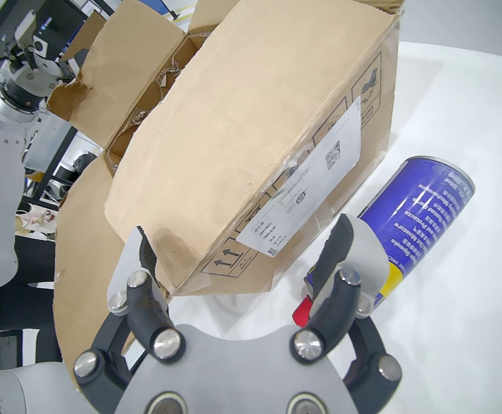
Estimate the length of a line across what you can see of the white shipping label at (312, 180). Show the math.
Physical size ≈ 13.9 cm
Endpoints: (253, 249), (360, 126)
Size in pixels = √((360 - 253)² + (249 - 126)²) = 163 px
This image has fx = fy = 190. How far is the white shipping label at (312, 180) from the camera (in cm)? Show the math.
Depth = focal length · physical size / size in pixels = 190 · 13.9 / 163 = 16.2 cm
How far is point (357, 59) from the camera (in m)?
0.109
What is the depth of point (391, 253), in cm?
15.7
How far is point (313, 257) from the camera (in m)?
0.253
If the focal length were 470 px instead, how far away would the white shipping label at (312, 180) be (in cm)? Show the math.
Depth = focal length · physical size / size in pixels = 470 · 13.9 / 163 = 40.1 cm
